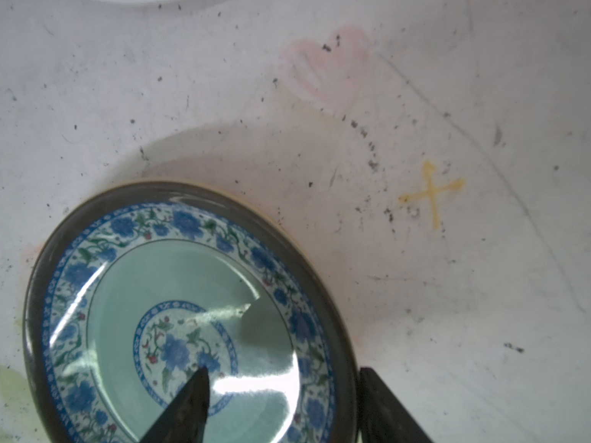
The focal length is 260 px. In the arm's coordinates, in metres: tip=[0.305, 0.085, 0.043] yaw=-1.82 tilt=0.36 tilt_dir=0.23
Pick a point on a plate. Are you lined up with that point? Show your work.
Plate: at (172, 285)
Spot straight below the gripper: (285, 360)
Offset right in the picture ≈ -0.051 m
Offset up in the picture ≈ 0.026 m
Picture right, in the arm's axes = (cos(yaw), sin(yaw)) = (cos(-1.82), sin(-1.82)) = (-0.247, -0.969)
Picture up, in the arm's axes = (-sin(yaw), cos(yaw)) = (0.969, -0.247)
Move = offset right * picture right + offset up * picture up = -0.051 * (-0.247, -0.969) + 0.026 * (0.969, -0.247) = (0.038, 0.043) m
New position = tip + move = (0.305, 0.085) + (0.038, 0.043) = (0.343, 0.128) m
Length of the move = sqrt(0.038^2 + 0.043^2) = 0.057 m
Lined up (within 0.02 m)? 0.057 >= 0.02, so no
